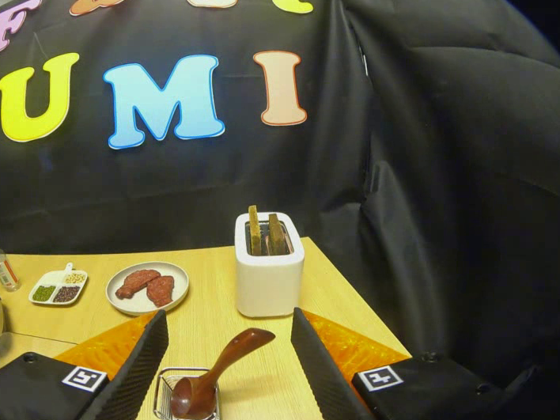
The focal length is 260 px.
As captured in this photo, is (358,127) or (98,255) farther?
(358,127)

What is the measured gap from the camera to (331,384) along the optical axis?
76 millimetres

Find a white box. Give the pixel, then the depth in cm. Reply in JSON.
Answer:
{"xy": [268, 274], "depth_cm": 42.5}

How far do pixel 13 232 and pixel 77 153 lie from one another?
0.449 metres

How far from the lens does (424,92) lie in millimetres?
651

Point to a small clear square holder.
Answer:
(165, 403)

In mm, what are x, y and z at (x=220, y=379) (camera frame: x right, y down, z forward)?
(-77, 306, 310)

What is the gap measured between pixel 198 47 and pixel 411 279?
1.124 meters

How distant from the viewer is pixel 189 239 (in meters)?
0.792

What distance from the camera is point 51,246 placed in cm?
60.2

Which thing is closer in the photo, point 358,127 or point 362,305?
point 362,305

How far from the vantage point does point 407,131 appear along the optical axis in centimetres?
77.4

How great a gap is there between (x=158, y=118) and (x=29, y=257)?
0.748m

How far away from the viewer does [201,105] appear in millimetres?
690

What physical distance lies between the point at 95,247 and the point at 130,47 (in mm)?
776

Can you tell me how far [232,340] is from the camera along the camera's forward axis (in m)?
0.222

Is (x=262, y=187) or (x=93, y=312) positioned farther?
(x=262, y=187)

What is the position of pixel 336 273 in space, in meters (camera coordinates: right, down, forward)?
(0.147, 0.177, 0.611)

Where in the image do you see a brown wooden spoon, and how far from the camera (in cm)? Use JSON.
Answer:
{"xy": [223, 366], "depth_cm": 21.7}

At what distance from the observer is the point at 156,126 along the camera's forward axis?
652mm
